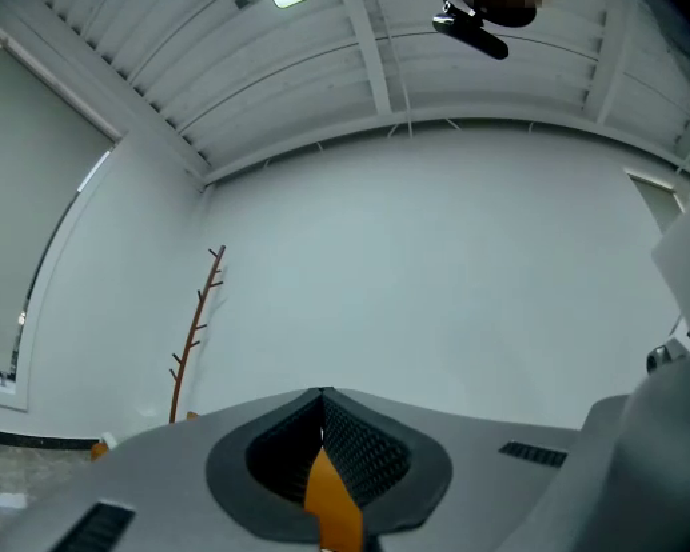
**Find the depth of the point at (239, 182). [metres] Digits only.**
1.893

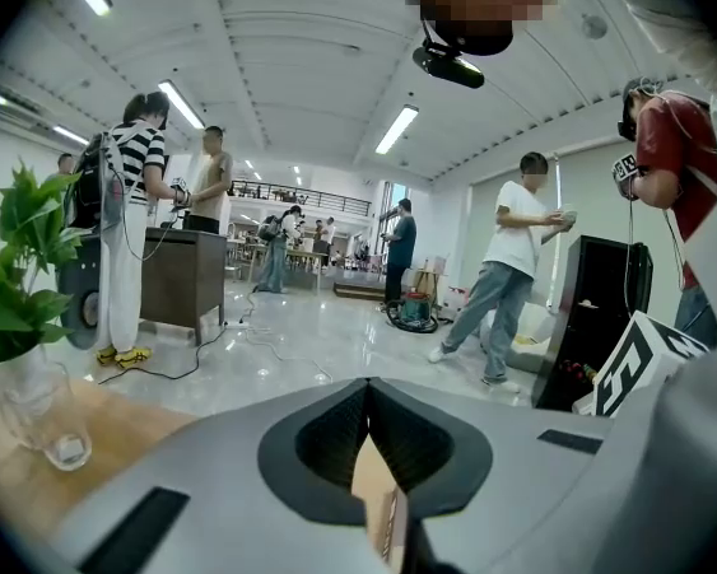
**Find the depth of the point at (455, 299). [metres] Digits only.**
3.056

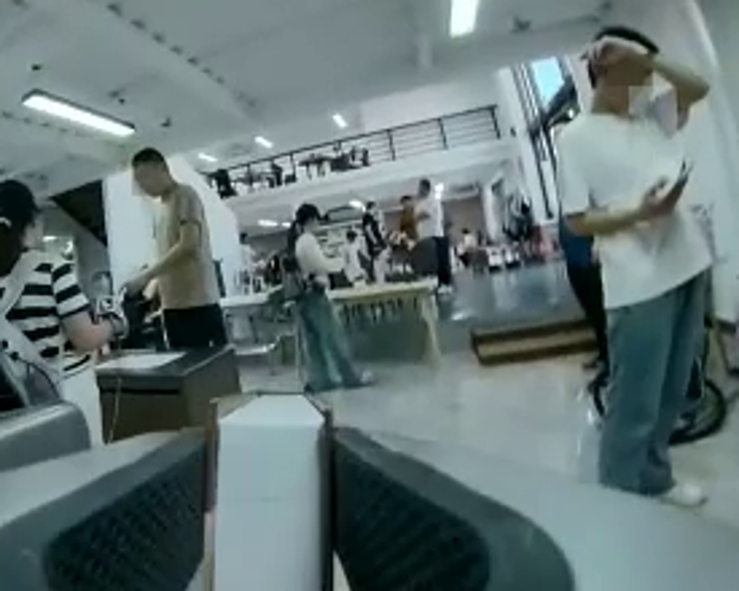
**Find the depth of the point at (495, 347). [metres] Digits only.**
3.636

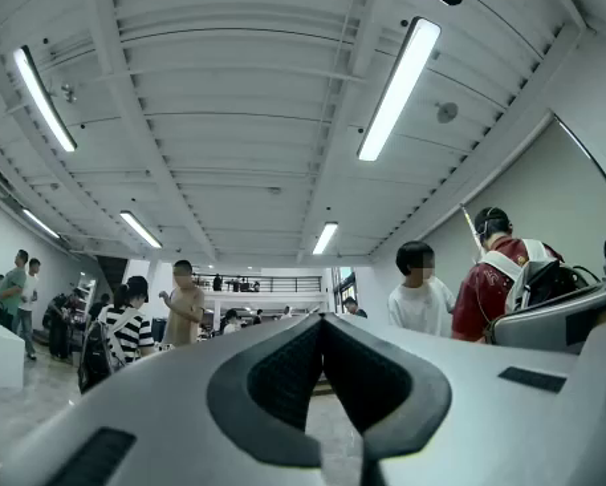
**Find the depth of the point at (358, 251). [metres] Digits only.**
4.515

